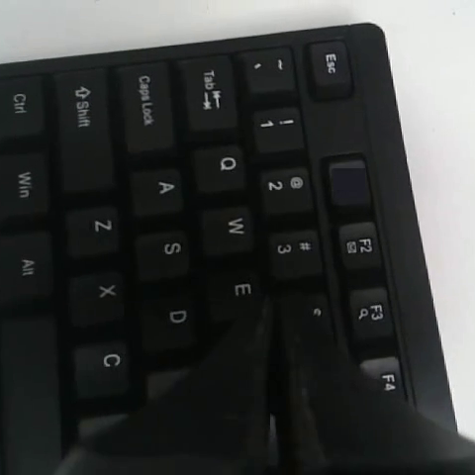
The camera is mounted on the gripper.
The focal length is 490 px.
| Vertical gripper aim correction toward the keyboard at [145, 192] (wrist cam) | up |
